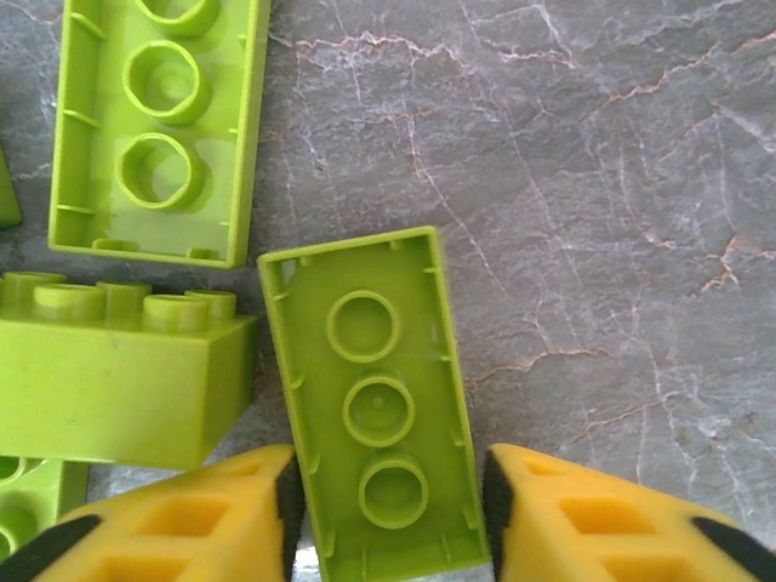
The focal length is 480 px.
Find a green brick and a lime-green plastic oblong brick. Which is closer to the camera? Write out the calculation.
Green brick: pixel (123, 375), depth: about 6.6 cm
Lime-green plastic oblong brick: pixel (359, 309), depth: about 8.9 cm
Comparison: 6.6 < 8.9
Closer: green brick
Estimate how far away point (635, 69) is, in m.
0.098
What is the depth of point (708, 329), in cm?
10.3
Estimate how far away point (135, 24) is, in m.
0.084
